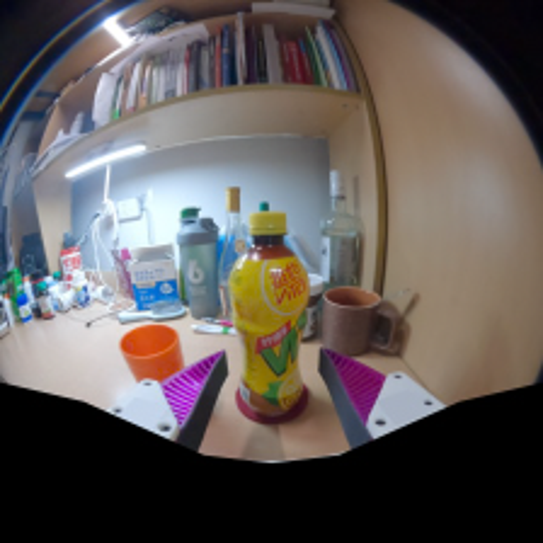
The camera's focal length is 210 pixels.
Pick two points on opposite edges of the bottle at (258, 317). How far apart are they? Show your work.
Actual size: about 5.2 cm
Endpoints: (233, 319), (303, 315)
Size in the image = sqrt((303 - 233)^2 + (319 - 315)^2) = 70 px
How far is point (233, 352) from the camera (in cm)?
33.7
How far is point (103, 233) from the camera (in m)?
0.670
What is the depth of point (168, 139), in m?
0.441
